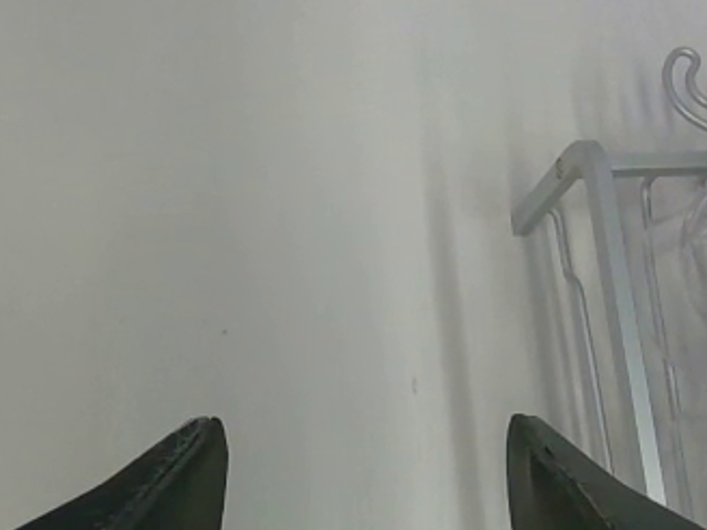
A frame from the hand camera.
1. Is point x=690, y=406 at less than 20 centimeters from the camera?
no
2. Point x=669, y=11 is how far from point x=14, y=477? No need to be exact.
38 centimeters
3. Could you figure out which of point x=647, y=468 and point x=464, y=31 is farther away?
point x=464, y=31
